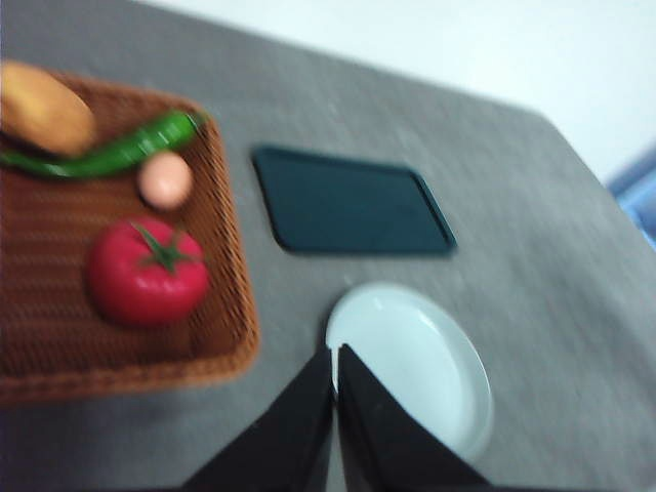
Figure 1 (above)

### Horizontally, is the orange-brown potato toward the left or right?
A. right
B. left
B.

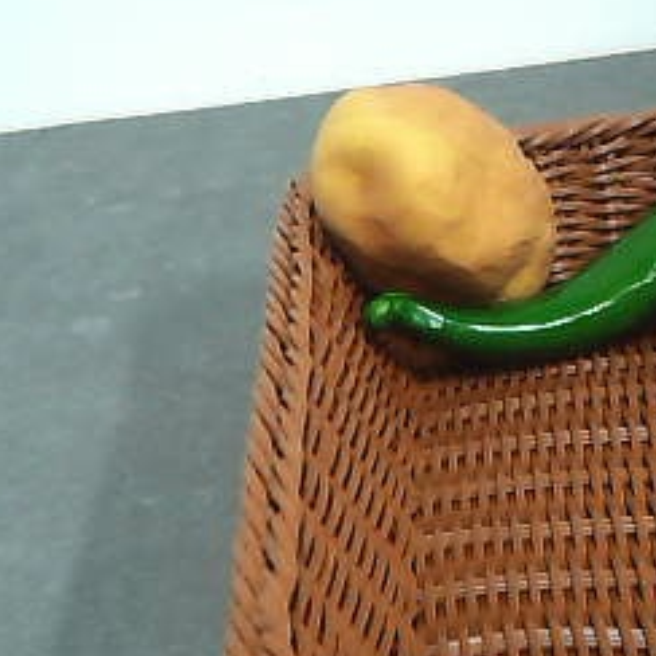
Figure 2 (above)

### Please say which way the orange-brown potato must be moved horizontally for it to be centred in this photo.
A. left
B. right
A.

